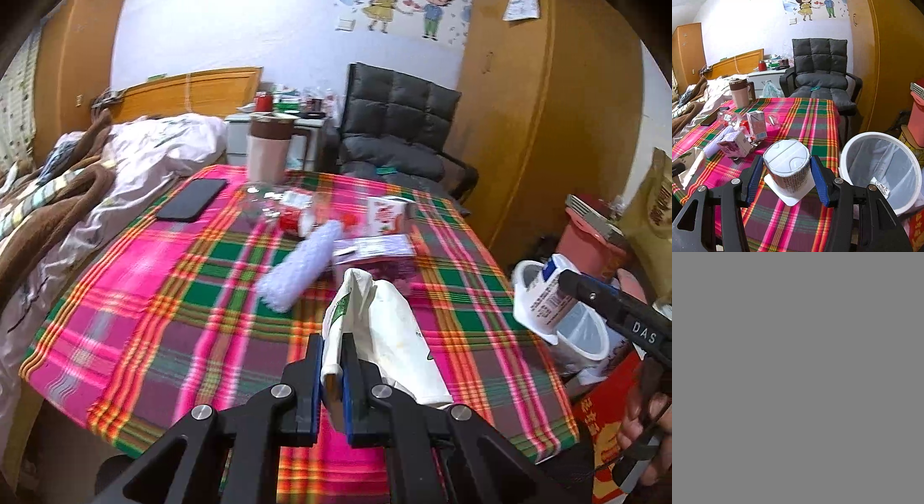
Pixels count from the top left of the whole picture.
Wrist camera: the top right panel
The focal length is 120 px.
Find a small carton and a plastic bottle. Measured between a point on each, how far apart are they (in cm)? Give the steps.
Small carton: at (757, 126), depth ≈ 29.2 cm
Plastic bottle: at (730, 119), depth ≈ 34.6 cm
Difference across the image ≈ 10.5 cm
Depth difference = 34.6 - 29.2 = 5.4 cm
Total distance = sqrt(difference across the image^2 + depth difference^2) = sqrt(10.5^2 + 5.4^2) = 11.8 cm
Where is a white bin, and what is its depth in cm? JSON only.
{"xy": [879, 170], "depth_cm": 28.3}
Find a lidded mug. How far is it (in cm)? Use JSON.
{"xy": [740, 93], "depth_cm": 48.4}
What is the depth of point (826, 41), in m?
0.655
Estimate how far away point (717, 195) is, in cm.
6.3
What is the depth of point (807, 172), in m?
0.122
